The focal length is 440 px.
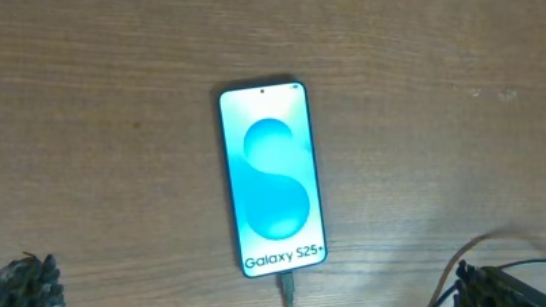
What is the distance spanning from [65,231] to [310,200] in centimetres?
19.7

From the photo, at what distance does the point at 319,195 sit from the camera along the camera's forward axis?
14.94 inches

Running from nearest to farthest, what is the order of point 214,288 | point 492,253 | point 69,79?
1. point 69,79
2. point 214,288
3. point 492,253

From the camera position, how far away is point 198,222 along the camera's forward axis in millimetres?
365

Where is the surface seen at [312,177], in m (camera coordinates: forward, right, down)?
(0.376, 0.033, 0.020)

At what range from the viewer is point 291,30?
37.2cm

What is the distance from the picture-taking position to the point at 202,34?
1.162ft

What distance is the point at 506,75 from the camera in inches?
16.86

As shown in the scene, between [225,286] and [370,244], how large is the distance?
0.14m

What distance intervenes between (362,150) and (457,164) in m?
0.10

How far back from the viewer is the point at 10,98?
0.32 metres

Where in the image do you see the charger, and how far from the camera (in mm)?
[289,291], 386 mm

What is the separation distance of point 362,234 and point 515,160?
0.579 ft

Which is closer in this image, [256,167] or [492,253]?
[256,167]

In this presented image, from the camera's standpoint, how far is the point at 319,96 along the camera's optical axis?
1.255 ft

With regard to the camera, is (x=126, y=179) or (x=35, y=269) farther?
(x=126, y=179)

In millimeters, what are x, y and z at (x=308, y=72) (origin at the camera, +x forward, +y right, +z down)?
(378, 30, -71)

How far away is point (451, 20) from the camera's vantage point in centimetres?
40.9
